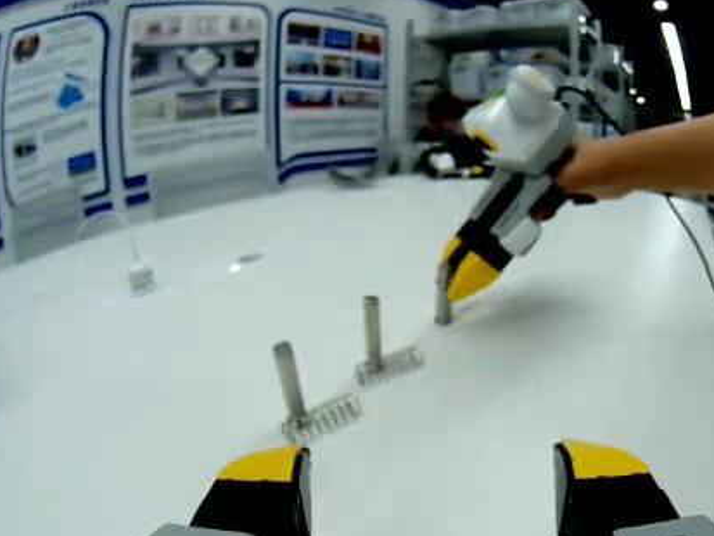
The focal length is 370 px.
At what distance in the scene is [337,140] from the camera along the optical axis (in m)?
2.531

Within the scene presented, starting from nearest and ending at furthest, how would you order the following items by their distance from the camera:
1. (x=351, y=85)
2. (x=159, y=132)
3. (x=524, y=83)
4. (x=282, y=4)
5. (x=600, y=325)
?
(x=524, y=83) → (x=600, y=325) → (x=159, y=132) → (x=282, y=4) → (x=351, y=85)

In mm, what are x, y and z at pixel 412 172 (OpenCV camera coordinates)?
(229, -413, 1525)

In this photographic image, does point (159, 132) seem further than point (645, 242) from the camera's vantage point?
Yes

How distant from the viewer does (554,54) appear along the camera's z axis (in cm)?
216.3

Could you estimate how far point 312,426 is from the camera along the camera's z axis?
0.217 m

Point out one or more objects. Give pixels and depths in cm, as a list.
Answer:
- pins [286, 374]: 20.5 cm

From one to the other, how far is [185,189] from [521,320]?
1.000 metres

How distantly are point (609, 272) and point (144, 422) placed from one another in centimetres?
54.9

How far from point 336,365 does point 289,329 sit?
2.98 inches

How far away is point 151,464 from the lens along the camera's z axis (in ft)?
0.601

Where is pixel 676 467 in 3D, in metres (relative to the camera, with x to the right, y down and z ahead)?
(0.182, 0.121, 0.129)

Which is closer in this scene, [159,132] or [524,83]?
[524,83]

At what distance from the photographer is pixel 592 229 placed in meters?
0.629

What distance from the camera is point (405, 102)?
277.8cm

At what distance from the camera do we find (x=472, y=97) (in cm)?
246.0

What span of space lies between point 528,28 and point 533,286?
2.415 metres

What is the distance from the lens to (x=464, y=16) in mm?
2263
